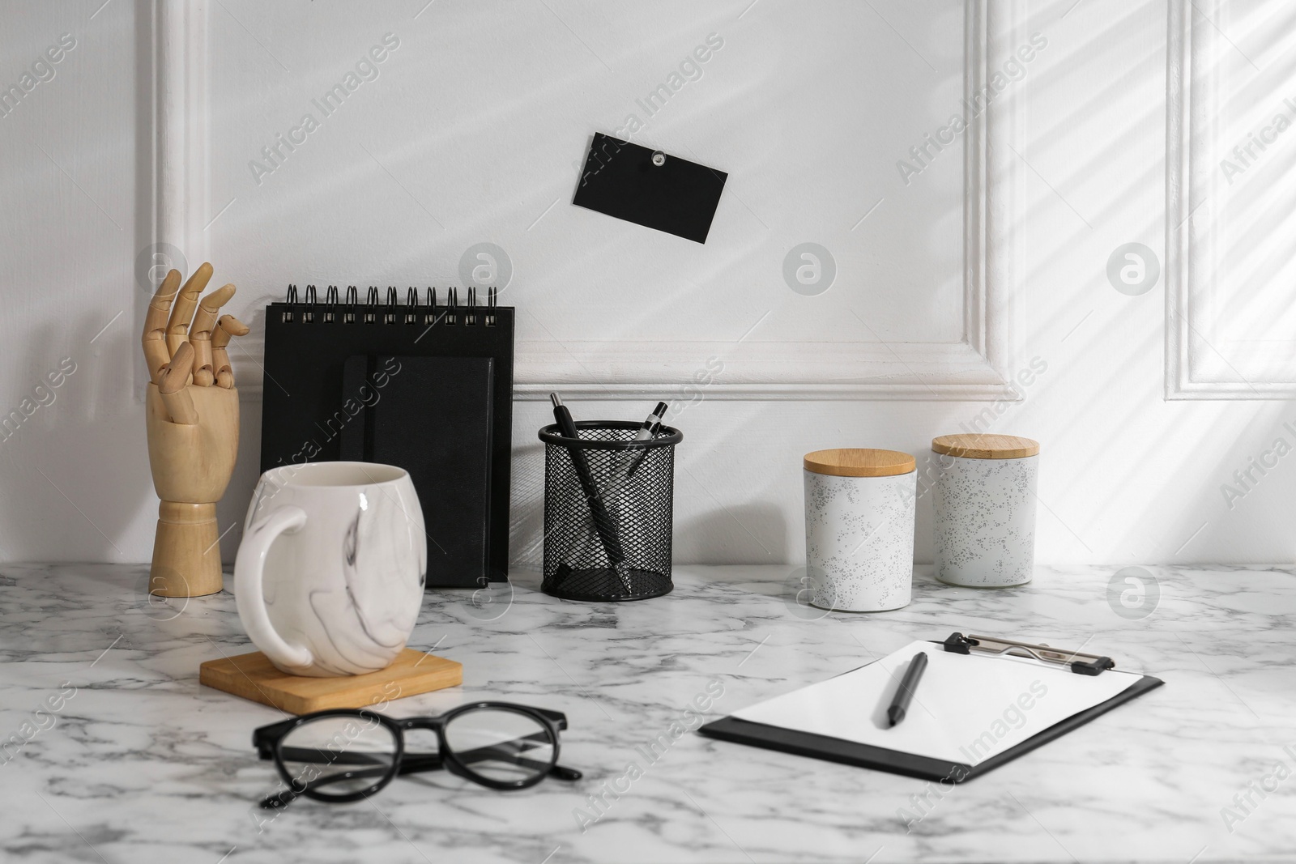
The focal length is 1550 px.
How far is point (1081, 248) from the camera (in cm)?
106.4
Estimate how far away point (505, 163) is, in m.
1.053
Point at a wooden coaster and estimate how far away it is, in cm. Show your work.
Location: (330, 689)
Edge pixels: (201, 682), (463, 679)
Span in pixels = √((463 - 201)² + (682 - 679)²) = 262 px
Real span ≈ 12.8 cm
Distance from the camera = focal length × real span / span in pixels = 1550 × 12.8 / 262 = 75.7 cm
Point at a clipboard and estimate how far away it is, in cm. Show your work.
Location: (928, 762)
Edge pixels: (699, 731), (1157, 680)
Span in pixels = √((1157 - 699)² + (731 - 680)²) = 461 px
Real span ≈ 21.0 cm
Distance from the camera = focal length × real span / span in pixels = 1550 × 21.0 / 461 = 70.6 cm
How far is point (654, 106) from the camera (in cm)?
105.3
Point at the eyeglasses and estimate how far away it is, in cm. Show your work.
Location: (384, 754)
Edge pixels: (262, 757), (557, 741)
Span in pixels = √((557 - 262)² + (757 - 741)²) = 295 px
Real span ≈ 12.9 cm
Distance from the camera = focal length × real span / span in pixels = 1550 × 12.9 / 295 = 67.8 cm
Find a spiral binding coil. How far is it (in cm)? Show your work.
Location: (389, 306)
Edge pixels: (283, 304), (496, 306)
Span in pixels = √((496 - 283)² + (306 - 304)²) = 213 px
Real span ≈ 14.1 cm
Distance from the camera = focal length × real span / span in pixels = 1550 × 14.1 / 213 = 102.6 cm
